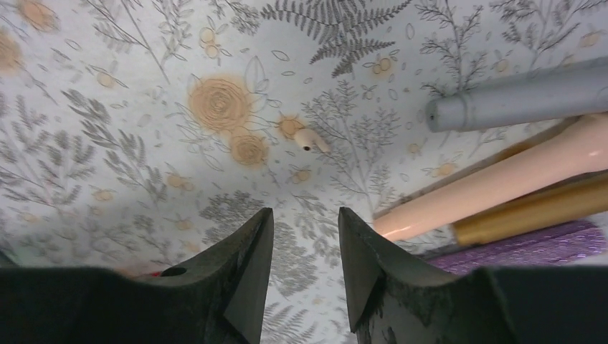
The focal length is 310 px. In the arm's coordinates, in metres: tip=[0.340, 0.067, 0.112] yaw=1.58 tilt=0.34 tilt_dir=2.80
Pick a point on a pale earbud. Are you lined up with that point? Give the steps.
Pale earbud: at (307, 137)
Going straight down, the gripper lands at: (289, 125)
Offset right in the image ≈ 0.014 m
Offset up in the image ≈ -0.011 m
Image right, in the arm's axes = (cos(yaw), sin(yaw)) = (cos(1.58), sin(1.58)) = (-0.009, 1.000)
Image up, in the arm's axes = (-sin(yaw), cos(yaw)) = (-1.000, -0.009)
Move = offset right · image right + offset up · image up = 0.014 · (-0.009, 1.000) + (-0.011) · (-1.000, -0.009) = (0.011, 0.014) m
New position = tip + move = (0.340, 0.067) + (0.011, 0.014) = (0.351, 0.081) m
Distance to move = √(0.011² + 0.014²) = 0.018 m
Lined up (within 0.02 m)? 0.018 < 0.02, so yes
